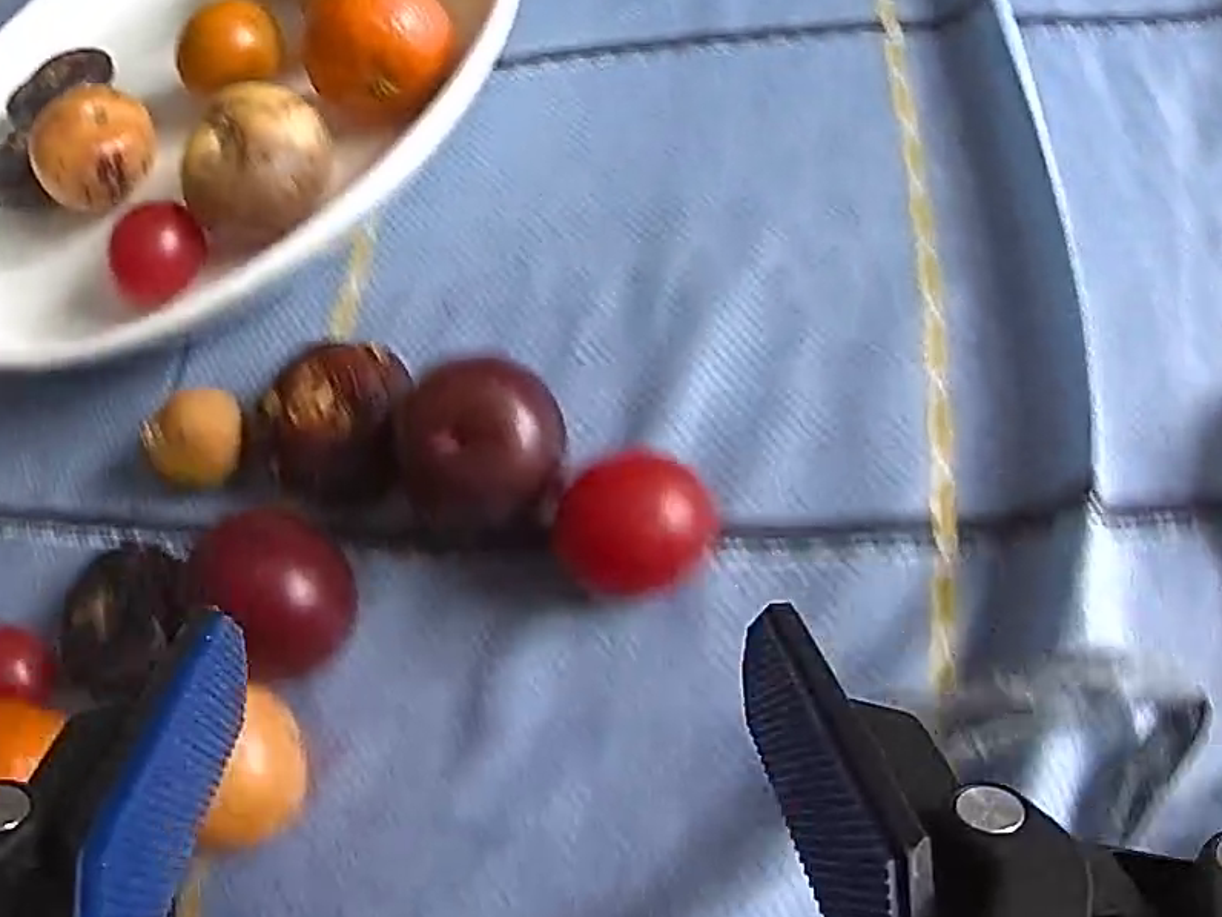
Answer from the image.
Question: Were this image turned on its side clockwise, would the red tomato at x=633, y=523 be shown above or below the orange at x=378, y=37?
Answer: Below

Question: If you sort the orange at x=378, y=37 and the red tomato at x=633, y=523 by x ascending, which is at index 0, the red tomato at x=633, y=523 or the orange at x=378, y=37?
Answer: The orange

